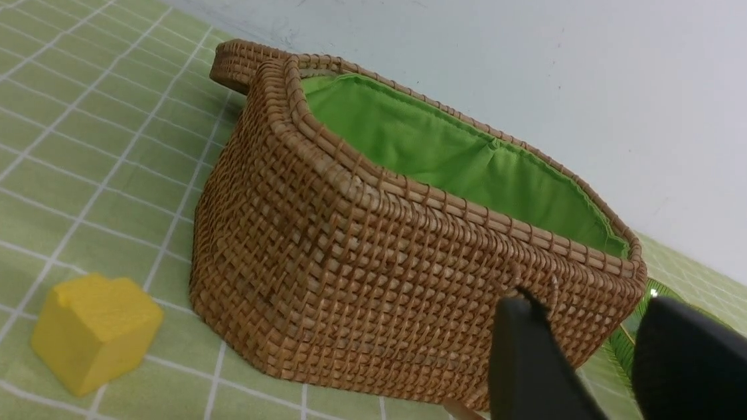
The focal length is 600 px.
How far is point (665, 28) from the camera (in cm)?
71.4
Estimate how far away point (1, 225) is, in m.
0.30
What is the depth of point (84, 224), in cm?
33.3
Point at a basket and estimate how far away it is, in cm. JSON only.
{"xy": [359, 260], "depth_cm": 28.2}
